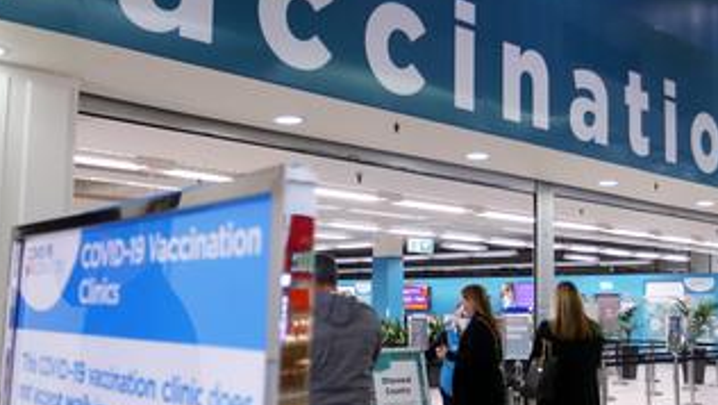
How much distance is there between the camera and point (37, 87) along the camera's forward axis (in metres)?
5.08

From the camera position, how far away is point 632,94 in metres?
8.28

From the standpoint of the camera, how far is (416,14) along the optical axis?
616 cm

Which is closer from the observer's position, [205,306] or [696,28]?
[205,306]

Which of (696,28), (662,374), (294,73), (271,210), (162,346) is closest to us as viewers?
(271,210)

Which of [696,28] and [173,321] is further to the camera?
[696,28]

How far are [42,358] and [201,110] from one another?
14.8 ft

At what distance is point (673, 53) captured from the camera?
881 cm

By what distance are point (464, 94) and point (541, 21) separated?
1148 millimetres

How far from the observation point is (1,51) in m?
4.70

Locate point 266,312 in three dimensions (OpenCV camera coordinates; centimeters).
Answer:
(-10, 12, 112)

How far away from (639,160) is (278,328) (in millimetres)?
7647

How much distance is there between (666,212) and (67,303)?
1100 centimetres

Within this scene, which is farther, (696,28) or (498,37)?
(696,28)

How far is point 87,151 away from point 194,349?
5.80 meters

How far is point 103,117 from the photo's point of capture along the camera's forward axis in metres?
5.80

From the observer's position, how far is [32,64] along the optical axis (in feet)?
16.4

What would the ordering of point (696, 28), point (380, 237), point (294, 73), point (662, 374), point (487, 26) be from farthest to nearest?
point (662, 374) → point (380, 237) → point (696, 28) → point (487, 26) → point (294, 73)

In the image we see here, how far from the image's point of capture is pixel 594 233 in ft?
57.3

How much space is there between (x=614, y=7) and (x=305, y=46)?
3520 millimetres

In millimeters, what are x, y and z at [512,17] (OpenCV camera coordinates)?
(1037, -1253, 6951)

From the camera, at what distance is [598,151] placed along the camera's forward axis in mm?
7858

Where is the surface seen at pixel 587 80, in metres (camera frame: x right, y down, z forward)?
(1.70, -0.91, 7.69)
